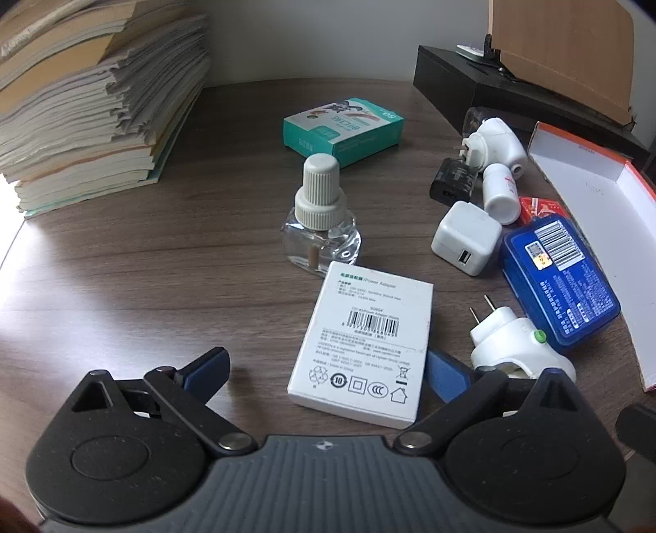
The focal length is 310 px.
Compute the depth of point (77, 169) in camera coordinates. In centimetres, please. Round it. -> Point (77, 169) lies at roughly 21 centimetres from the camera.
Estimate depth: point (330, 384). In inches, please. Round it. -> Point (330, 384) lies at roughly 5 inches from the camera.
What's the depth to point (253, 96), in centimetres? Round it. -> Seen from the camera, point (253, 96) lies at a depth of 37 centimetres.
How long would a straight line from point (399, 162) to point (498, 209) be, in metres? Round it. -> The vector from point (399, 162) to point (498, 209) has a length of 0.11 metres.
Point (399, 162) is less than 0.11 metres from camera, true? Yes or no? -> No
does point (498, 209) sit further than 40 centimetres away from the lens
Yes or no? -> No
